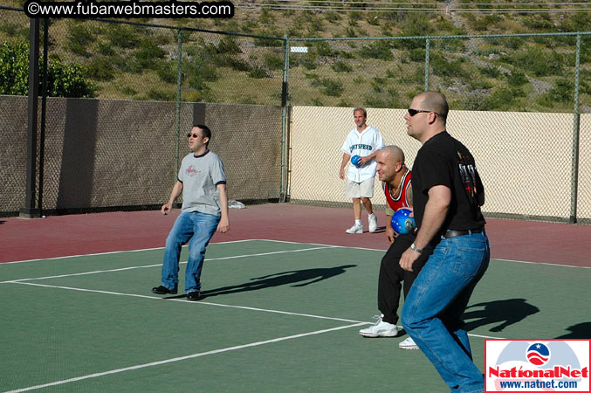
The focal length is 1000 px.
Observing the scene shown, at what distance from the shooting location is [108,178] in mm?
19453

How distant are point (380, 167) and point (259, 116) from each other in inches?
566

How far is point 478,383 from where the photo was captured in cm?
574

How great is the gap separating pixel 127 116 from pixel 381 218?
5390mm

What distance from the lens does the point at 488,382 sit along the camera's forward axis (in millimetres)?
5406

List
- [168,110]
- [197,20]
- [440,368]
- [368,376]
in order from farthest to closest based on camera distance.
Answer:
[197,20]
[168,110]
[368,376]
[440,368]

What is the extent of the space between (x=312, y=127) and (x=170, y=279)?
41.3ft

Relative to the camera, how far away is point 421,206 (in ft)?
19.3

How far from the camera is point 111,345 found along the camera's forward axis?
7895mm

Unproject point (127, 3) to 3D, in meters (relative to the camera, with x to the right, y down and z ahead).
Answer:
(-3.58, -4.11, 21.28)

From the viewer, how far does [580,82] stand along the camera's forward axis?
4159 cm

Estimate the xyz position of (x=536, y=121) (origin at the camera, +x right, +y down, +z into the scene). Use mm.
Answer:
(4714, -1460, 19484)

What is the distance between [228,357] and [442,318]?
2.05 m

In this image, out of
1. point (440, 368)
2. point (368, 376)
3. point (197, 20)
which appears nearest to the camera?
point (440, 368)

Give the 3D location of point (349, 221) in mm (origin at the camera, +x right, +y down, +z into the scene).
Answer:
(1026, 472, 18875)

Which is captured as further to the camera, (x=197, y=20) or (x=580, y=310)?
(x=197, y=20)

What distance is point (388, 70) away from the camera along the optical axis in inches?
1731

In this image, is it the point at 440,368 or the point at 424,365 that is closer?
the point at 440,368

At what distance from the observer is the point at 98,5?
20.5 meters

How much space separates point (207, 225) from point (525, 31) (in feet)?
169

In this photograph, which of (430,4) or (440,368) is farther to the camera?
(430,4)

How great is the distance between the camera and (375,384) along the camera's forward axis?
6.79m

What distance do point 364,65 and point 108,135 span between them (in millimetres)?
28086
